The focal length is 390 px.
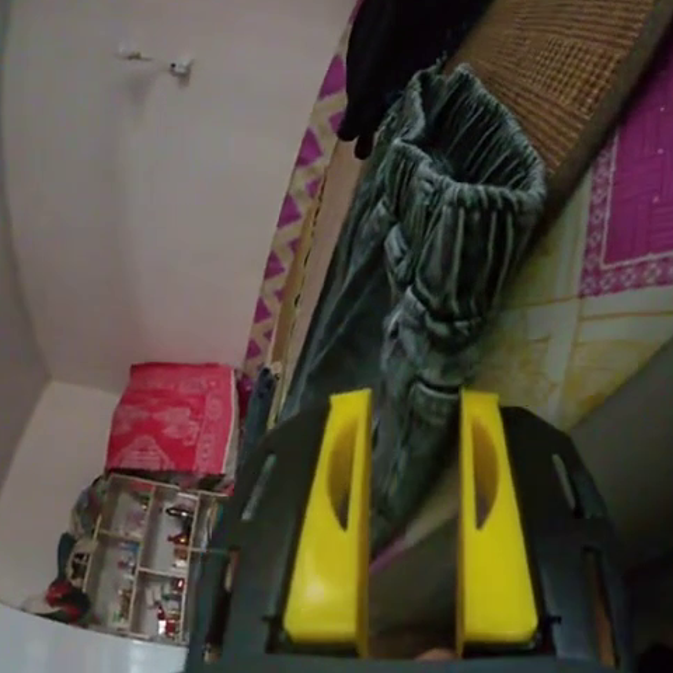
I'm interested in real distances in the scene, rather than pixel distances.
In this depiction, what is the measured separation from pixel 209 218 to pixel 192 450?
1586mm

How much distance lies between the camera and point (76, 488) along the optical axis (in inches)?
108.47

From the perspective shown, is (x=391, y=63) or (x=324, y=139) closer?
(x=391, y=63)

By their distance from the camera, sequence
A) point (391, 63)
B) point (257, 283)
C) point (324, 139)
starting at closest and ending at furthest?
point (391, 63) < point (324, 139) < point (257, 283)

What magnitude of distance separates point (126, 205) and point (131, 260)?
389 millimetres

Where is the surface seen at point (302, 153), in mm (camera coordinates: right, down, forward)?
(-198, -917, 1927)

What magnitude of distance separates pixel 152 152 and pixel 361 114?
193.6 centimetres

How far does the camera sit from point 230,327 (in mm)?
2820

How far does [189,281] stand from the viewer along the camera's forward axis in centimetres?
256.1

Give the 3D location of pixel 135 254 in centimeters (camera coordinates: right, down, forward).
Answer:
(-129.5, -54.1, 241.6)

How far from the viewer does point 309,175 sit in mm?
2002

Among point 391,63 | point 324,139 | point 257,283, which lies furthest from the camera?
point 257,283

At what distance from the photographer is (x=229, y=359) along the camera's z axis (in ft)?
10.015

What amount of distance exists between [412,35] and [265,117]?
1709 millimetres

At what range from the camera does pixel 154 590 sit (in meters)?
2.427

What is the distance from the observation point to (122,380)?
3252 mm

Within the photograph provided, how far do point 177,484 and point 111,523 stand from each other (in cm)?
62.7

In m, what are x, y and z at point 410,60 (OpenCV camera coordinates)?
(0.066, -0.310, 0.386)

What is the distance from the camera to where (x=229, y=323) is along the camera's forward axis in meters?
2.792

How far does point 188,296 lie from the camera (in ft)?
8.700

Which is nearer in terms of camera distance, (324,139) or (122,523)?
(324,139)

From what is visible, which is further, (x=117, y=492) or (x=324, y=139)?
(x=117, y=492)

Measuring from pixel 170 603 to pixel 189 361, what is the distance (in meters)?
1.829
